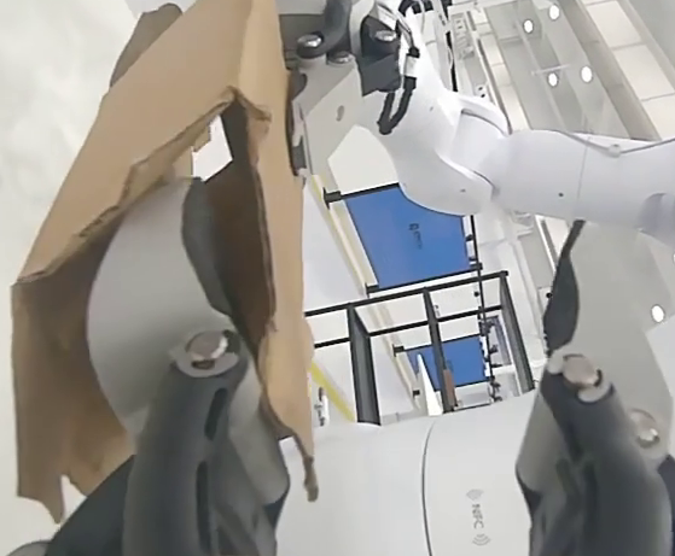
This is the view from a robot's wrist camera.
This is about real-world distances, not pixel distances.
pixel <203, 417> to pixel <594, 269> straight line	7.4 centimetres.
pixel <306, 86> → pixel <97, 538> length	14.6 centimetres.
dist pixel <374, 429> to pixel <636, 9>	629.1 centimetres.
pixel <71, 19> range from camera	46.3 centimetres.
